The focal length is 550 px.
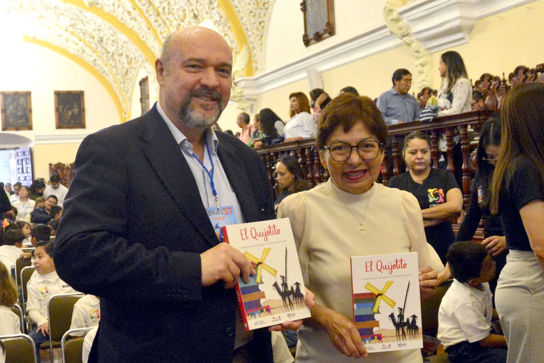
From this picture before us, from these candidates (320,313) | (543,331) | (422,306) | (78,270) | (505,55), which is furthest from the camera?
(505,55)

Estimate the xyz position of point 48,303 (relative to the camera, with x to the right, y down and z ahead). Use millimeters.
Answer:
(-1763, 961, 4328)

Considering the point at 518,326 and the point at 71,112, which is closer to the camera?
the point at 518,326

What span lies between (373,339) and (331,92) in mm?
8663

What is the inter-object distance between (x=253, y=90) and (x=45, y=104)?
1353cm

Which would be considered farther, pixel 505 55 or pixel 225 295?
pixel 505 55

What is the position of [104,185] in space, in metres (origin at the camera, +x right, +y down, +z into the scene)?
(-0.48, 0.01, 1.56)

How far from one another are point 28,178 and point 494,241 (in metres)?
22.3

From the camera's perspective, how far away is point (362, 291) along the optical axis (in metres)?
1.71

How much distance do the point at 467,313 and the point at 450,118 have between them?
2.39m

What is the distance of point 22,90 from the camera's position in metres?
22.5

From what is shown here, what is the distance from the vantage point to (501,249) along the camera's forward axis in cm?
314

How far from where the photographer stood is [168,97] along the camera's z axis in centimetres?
179

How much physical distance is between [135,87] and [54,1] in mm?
4688

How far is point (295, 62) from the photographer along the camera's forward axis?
10992 mm

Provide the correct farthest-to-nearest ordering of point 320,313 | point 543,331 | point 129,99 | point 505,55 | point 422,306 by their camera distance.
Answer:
point 129,99, point 505,55, point 422,306, point 543,331, point 320,313

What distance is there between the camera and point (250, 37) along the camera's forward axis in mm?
12453

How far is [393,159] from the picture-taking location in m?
5.58

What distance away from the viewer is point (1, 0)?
1838 cm

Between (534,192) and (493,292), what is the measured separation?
159 cm

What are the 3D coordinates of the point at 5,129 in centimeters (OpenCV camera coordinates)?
(-1085, -210, 2231)

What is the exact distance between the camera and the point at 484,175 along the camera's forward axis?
302cm

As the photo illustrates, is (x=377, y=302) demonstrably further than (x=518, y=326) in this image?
No
